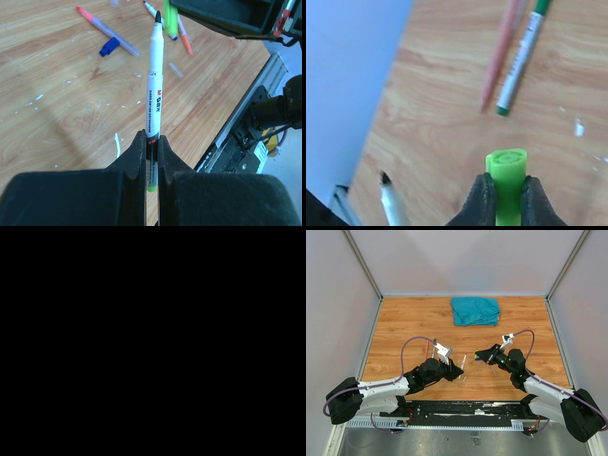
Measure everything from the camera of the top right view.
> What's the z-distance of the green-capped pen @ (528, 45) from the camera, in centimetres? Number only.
40.6
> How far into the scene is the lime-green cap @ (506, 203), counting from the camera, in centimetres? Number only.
13.3
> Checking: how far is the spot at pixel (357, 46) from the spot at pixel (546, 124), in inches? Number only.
19.5
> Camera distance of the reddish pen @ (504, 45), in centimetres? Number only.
44.4
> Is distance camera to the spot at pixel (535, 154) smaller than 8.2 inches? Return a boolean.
False
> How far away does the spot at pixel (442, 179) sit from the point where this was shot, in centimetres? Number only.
48.8
